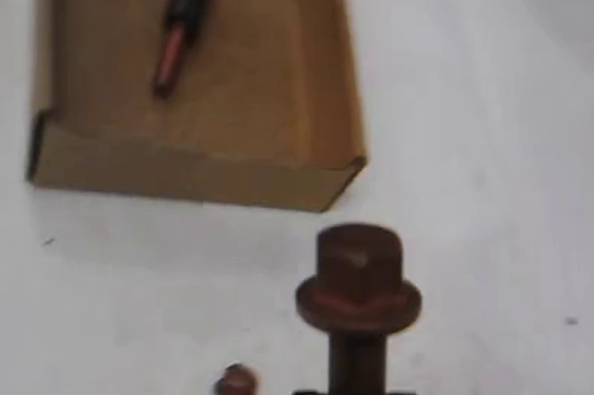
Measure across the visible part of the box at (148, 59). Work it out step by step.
Actual size ≈ 12.9 cm
Opposite edges: (36, 59), (353, 59)
Apparent size = 353 − 36 = 317 px
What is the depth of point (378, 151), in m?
0.358
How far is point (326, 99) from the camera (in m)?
0.332
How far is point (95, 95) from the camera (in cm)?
30.4
